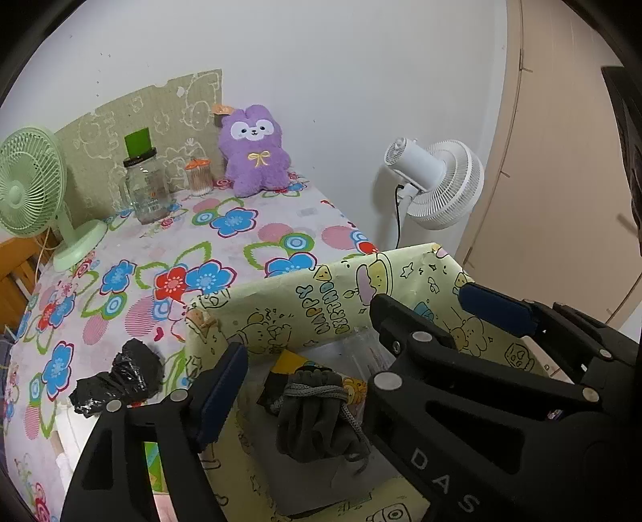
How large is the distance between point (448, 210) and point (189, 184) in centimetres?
62.2

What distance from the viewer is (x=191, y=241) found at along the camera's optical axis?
1.144 feet

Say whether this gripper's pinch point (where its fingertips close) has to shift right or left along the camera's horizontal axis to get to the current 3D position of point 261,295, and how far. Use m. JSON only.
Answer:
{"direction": "left", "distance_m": 0.039}

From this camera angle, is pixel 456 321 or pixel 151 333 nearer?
pixel 456 321

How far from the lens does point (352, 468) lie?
143 mm

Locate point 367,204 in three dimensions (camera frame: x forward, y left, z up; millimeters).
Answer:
(803, -148, 259)

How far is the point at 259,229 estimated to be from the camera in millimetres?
370

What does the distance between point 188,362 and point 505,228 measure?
1.182 m

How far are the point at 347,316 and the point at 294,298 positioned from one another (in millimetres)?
54

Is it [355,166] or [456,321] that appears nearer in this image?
[456,321]

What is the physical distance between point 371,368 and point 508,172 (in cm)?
106.4

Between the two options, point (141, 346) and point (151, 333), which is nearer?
point (141, 346)

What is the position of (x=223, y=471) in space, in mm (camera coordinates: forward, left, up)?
(81, 46, -87)

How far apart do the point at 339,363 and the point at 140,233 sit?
42.9 centimetres

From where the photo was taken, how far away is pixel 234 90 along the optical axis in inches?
16.07

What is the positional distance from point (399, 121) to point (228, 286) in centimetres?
69.7

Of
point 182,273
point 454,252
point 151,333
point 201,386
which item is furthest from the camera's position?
point 454,252

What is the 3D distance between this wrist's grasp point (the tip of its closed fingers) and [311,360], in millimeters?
61

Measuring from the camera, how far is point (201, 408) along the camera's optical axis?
6.6 cm

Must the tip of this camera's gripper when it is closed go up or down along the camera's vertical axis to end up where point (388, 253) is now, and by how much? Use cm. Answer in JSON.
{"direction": "up", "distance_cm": 5.5}

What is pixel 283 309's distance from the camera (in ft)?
0.538

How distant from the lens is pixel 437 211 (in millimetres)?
579

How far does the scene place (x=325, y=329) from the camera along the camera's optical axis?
0.635 ft

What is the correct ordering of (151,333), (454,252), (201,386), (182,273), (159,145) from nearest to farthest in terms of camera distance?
(201,386), (151,333), (182,273), (159,145), (454,252)

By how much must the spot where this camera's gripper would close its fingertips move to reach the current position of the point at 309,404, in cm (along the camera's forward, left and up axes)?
(-0.3, 0.8, -3.5)

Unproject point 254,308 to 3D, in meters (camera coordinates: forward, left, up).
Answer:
(0.156, 0.045, -0.018)

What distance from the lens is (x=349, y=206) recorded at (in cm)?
77.6
